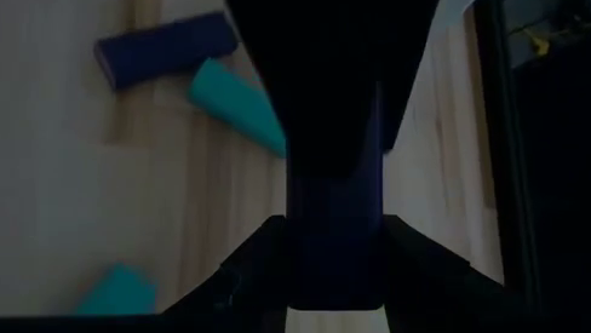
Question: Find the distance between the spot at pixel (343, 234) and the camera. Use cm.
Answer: About 9.4cm from the camera.

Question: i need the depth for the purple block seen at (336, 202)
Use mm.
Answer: 94mm.

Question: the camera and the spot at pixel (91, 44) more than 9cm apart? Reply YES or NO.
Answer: YES

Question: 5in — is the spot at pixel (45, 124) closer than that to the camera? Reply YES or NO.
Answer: NO

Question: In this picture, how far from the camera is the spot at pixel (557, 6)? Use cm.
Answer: Estimated at 226.4cm.

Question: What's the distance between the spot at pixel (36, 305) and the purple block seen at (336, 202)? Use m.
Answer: Just about 0.157m.

